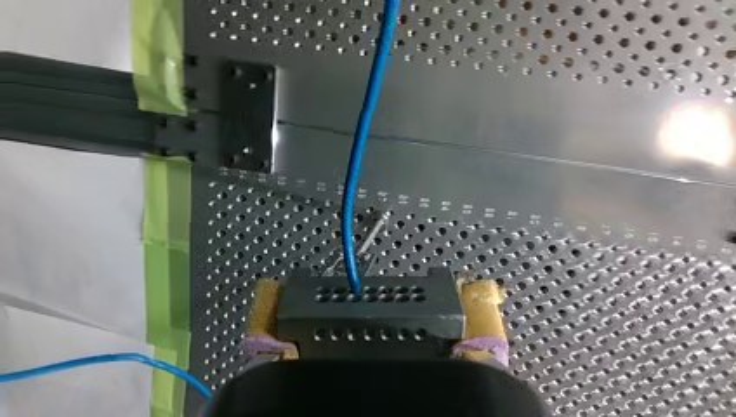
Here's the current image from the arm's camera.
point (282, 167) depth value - 0.502 m.
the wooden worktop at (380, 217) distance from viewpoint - Not in frame.
